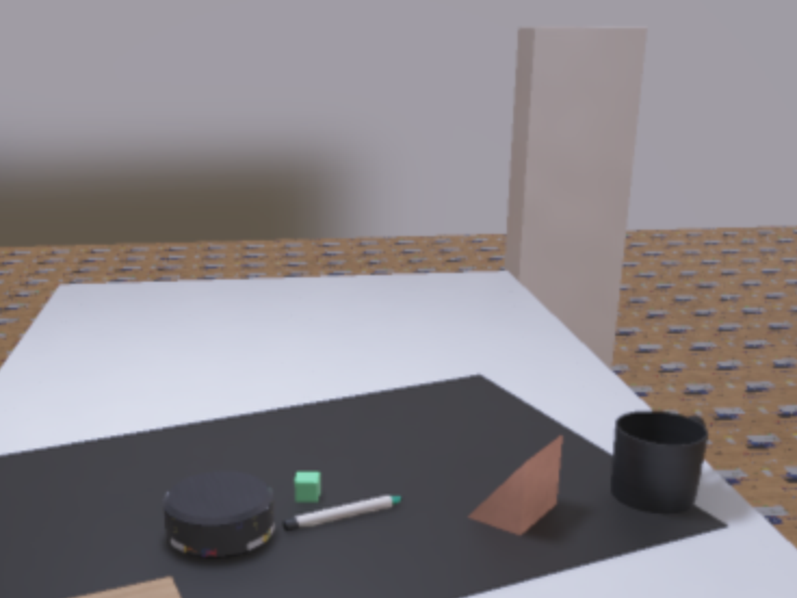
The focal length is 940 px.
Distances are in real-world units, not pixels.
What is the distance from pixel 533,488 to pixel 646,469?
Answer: 9.6 cm
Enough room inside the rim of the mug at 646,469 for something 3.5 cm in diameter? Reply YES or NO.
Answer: YES
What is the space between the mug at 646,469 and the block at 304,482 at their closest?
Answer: 24.7 cm
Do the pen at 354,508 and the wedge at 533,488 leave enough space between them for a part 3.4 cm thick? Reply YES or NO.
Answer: YES
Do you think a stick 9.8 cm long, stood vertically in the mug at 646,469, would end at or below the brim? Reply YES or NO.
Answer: NO
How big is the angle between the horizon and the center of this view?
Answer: 16 deg
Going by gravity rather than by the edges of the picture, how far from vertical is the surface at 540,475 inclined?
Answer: 0 deg
